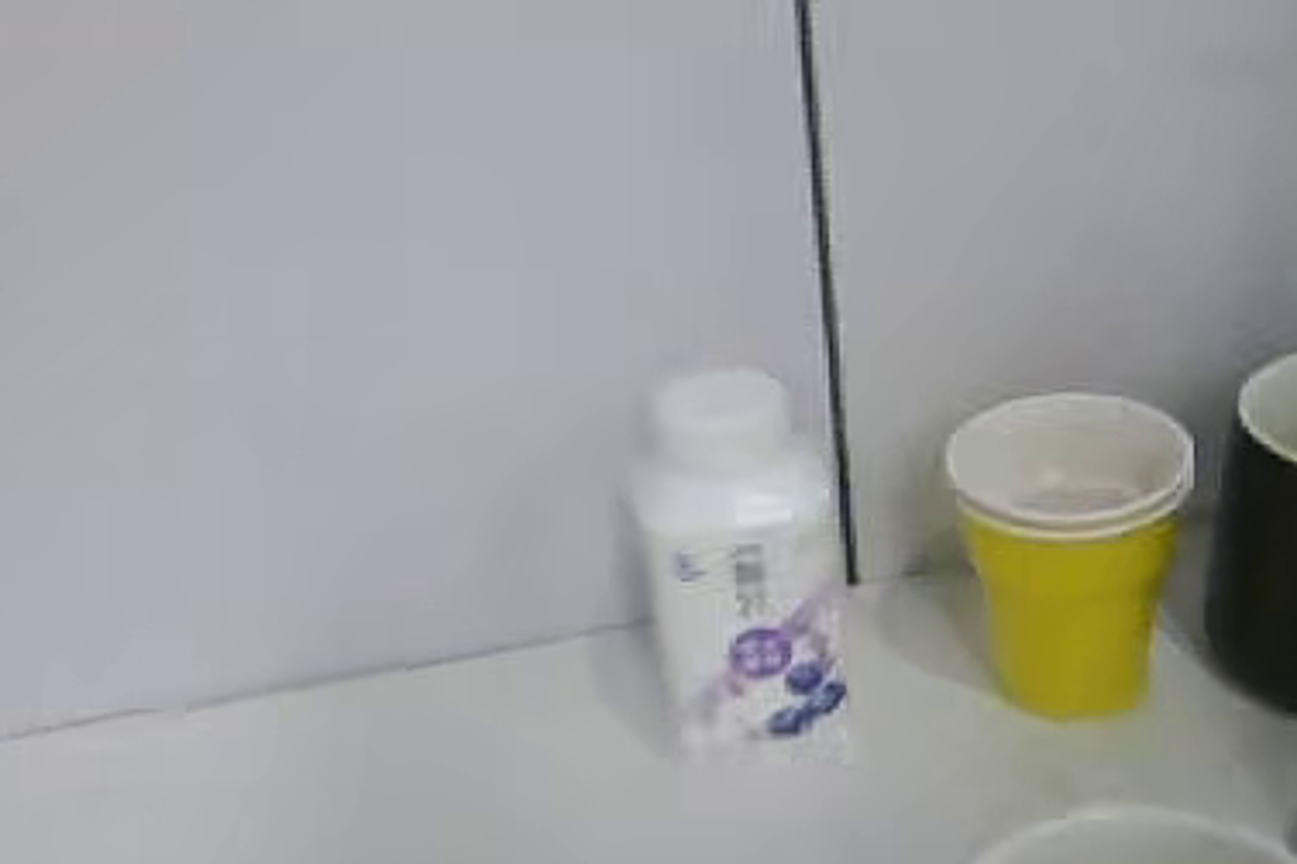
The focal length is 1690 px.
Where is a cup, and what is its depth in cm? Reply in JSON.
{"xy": [1064, 483], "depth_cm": 53.2}
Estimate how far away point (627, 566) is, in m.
0.594
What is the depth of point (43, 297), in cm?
51.2
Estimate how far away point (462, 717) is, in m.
0.576
